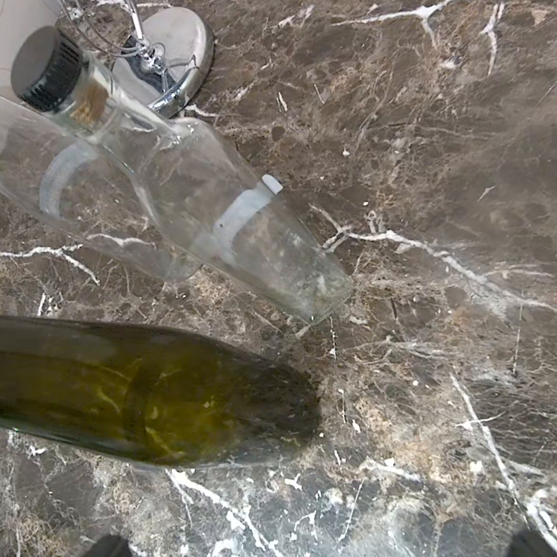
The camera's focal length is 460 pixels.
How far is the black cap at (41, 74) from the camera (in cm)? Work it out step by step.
Real size: about 2.7 cm
Opposite edges: (22, 99), (69, 39)
Size in the image = sqrt((69 - 22)^2 + (99 - 39)^2) = 76 px
Depth = focal length * real size / size in the image = 460 * 2.7 / 76 = 16.3 cm
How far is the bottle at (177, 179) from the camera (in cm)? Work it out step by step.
Real size: about 5.1 cm
Opposite edges: (148, 214), (217, 133)
Size in the image = sqrt((217 - 148)^2 + (214 - 133)^2) = 106 px
Depth = focal length * real size / size in the image = 460 * 5.1 / 106 = 22.1 cm
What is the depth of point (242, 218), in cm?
25.1
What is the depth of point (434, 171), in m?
0.391
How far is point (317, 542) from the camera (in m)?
0.348
